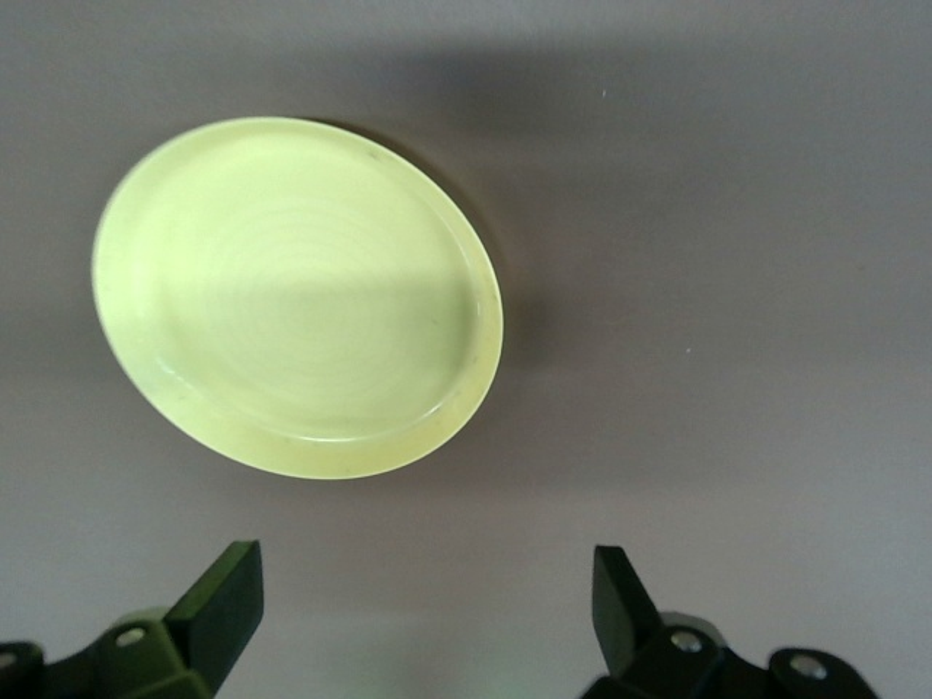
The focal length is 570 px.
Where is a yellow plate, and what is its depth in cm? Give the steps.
Pixel: (300, 294)
Opposite edges: (107, 203), (486, 392)
Size in the image = sqrt((486 - 107)^2 + (392 - 203)^2) = 424 px
Physical size ≈ 19.1 cm
Depth = focal length * physical size / size in the image = 570 * 19.1 / 424 = 25.7 cm
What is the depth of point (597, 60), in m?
0.221
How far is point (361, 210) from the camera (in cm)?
25.0
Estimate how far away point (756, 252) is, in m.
0.261
